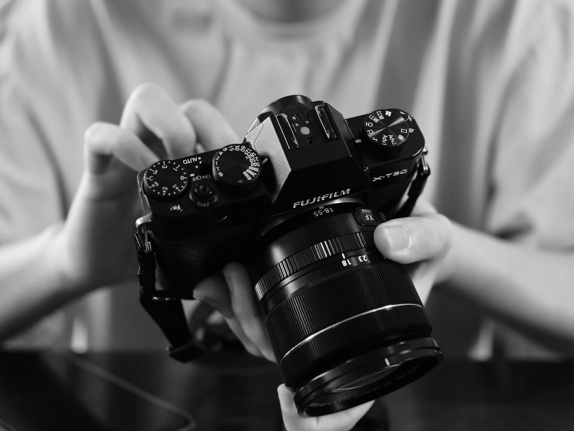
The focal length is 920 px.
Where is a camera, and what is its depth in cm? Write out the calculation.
Position in the image: (299, 247)
Edge pixels: (218, 151), (413, 379)
Size in the image = sqrt((413 - 218)^2 + (379 - 151)^2) = 300 px
True size: about 12.2 cm
Depth = focal length * true size / size in the image = 920 * 12.2 / 300 = 37.4 cm
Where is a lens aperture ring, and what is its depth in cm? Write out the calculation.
Position in the image: (311, 259)
Edge pixels: (254, 285), (372, 231)
Size in the image = sqrt((372 - 254)^2 + (285 - 231)^2) = 130 px
True size: about 5.3 cm
Depth = focal length * true size / size in the image = 920 * 5.3 / 130 = 37.5 cm
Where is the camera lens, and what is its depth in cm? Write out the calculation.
Position in the image: (339, 310)
Edge pixels: (297, 212), (376, 396)
Size in the image = sqrt((376 - 297)^2 + (396 - 212)^2) = 200 px
True size: about 8.0 cm
Depth = focal length * true size / size in the image = 920 * 8.0 / 200 = 36.8 cm
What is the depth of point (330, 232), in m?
0.377
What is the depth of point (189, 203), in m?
0.368
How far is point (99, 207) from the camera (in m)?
0.475
